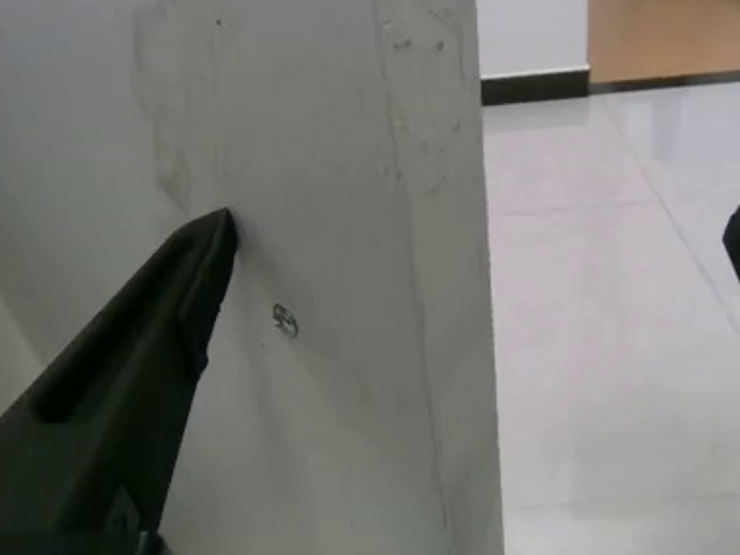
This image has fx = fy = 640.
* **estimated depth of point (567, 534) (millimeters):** 753
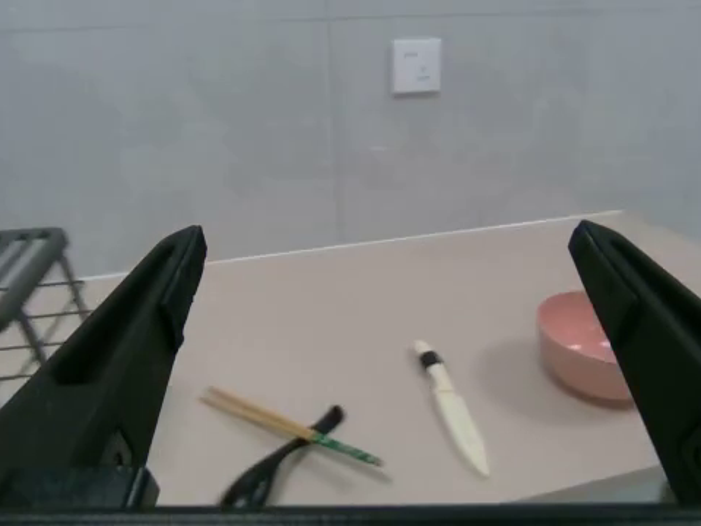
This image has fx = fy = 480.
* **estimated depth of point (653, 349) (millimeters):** 92
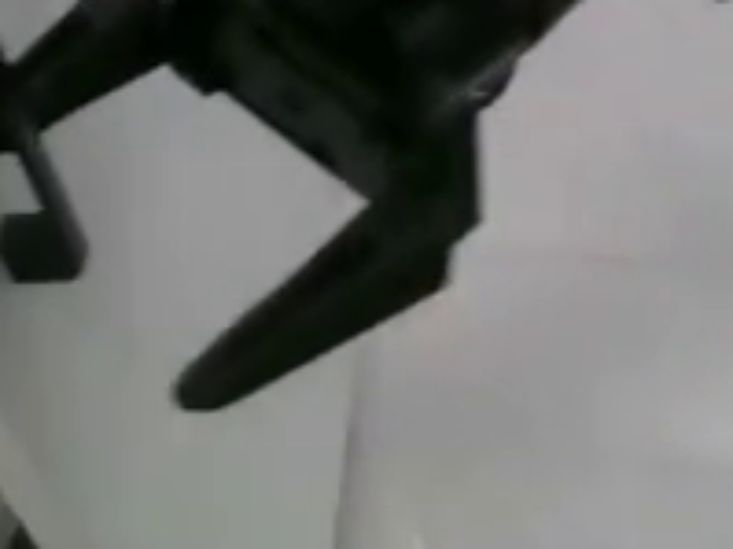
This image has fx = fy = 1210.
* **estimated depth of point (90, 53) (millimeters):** 325
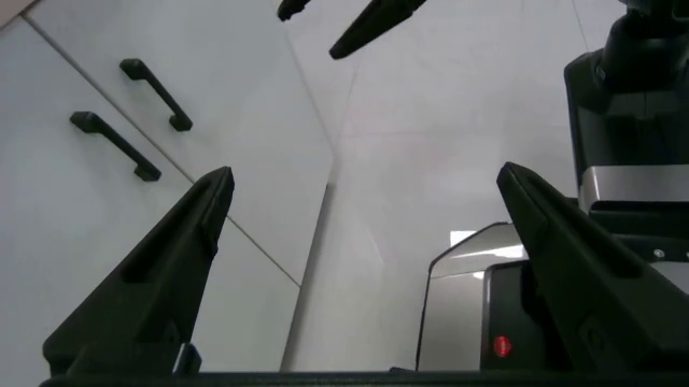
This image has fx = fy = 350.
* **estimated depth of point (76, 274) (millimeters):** 347
